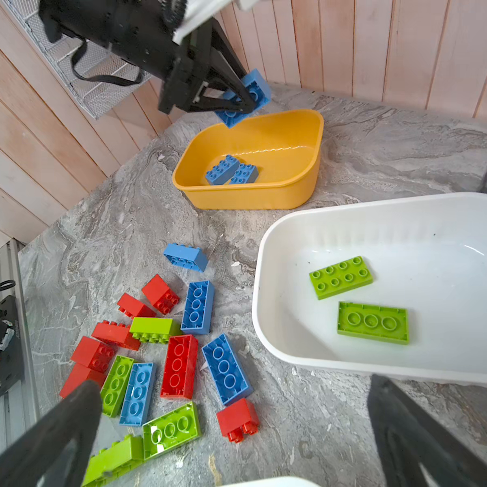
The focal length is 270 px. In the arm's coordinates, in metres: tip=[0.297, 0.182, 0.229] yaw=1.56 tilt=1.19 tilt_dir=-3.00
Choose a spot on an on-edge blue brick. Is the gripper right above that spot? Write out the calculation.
On-edge blue brick: at (233, 388)
Spot straight below the gripper: (309, 448)
Gap right in the picture ≈ -0.067 m
Gap up in the picture ≈ 0.049 m
Picture right, in the arm's axes = (cos(yaw), sin(yaw)) = (cos(1.56), sin(1.56)) = (0.011, 1.000)
Picture up, in the arm's axes = (-sin(yaw), cos(yaw)) = (-1.000, 0.011)
Move = gap right × picture right + gap up × picture up = -0.067 × (0.011, 1.000) + 0.049 × (-1.000, 0.011) = (-0.050, -0.066) m
Target = tip + move = (0.297, 0.182) + (-0.050, -0.066) = (0.247, 0.116) m
Distance to move = √((-0.050)² + (-0.066)²) = 0.083 m
Lined up (within 0.02 m)? 0.083 ≥ 0.02, so no
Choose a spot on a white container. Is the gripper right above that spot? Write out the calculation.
White container: at (464, 259)
Spot straight below the gripper: (309, 448)
Gap right in the picture ≈ 0.190 m
Gap up in the picture ≈ 0.145 m
Picture right, in the arm's axes = (cos(yaw), sin(yaw)) = (cos(1.56), sin(1.56)) = (0.011, 1.000)
Picture up, in the arm's axes = (-sin(yaw), cos(yaw)) = (-1.000, 0.011)
Move = gap right × picture right + gap up × picture up = 0.190 × (0.011, 1.000) + 0.145 × (-1.000, 0.011) = (-0.143, 0.192) m
Target = tip + move = (0.297, 0.182) + (-0.143, 0.192) = (0.154, 0.374) m
Distance to move = √((-0.143)² + 0.192²) = 0.239 m
Lined up (within 0.02 m)? 0.239 ≥ 0.02, so no
